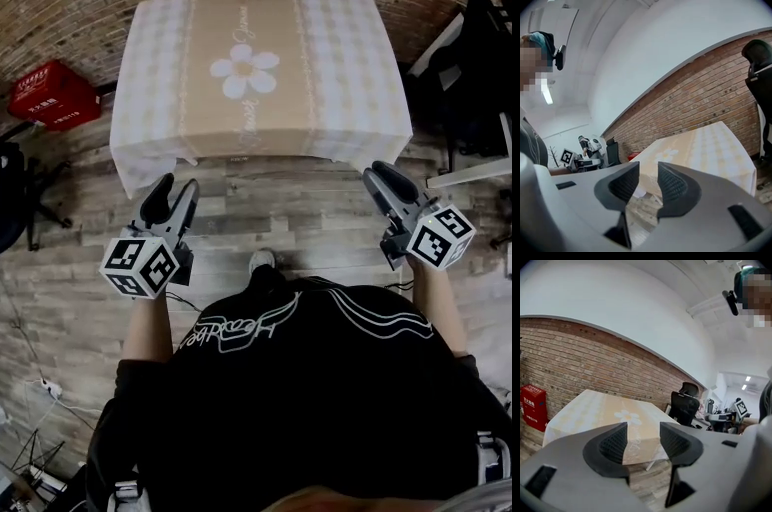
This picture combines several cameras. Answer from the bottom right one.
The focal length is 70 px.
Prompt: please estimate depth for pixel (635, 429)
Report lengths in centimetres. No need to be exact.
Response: 36 centimetres

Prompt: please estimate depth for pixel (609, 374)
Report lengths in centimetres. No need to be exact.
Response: 88 centimetres

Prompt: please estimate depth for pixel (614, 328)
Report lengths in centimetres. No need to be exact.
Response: 67 centimetres

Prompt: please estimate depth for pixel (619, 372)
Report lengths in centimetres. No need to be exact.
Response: 93 centimetres

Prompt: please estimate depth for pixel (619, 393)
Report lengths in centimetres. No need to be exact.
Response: 98 centimetres

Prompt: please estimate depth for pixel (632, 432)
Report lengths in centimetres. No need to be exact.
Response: 32 centimetres

